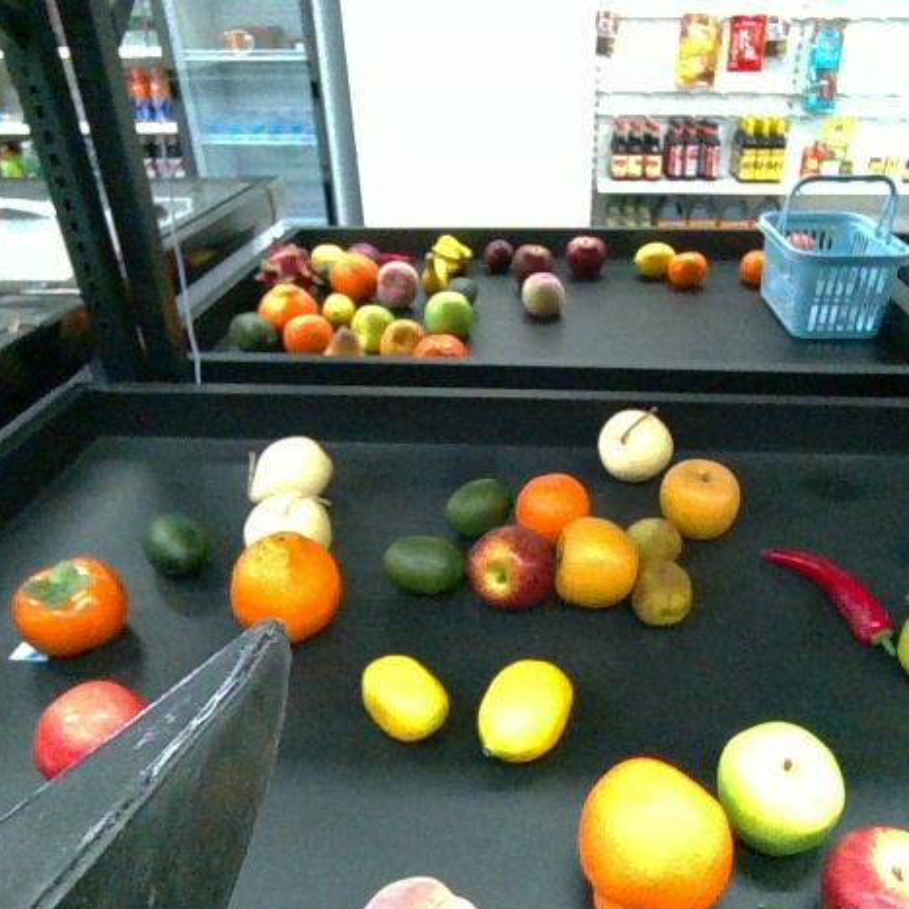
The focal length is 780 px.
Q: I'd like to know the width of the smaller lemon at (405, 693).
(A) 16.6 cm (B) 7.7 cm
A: B
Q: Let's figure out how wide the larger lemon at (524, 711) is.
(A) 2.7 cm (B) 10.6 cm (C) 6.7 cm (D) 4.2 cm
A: C
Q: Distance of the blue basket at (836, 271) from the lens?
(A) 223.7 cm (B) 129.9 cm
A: B
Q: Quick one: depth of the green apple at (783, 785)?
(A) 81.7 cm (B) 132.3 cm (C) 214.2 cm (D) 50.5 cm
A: D
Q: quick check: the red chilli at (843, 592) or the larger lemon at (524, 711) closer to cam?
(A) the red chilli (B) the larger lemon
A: B
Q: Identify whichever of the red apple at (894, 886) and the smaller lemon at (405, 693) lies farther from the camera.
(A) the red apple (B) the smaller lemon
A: B
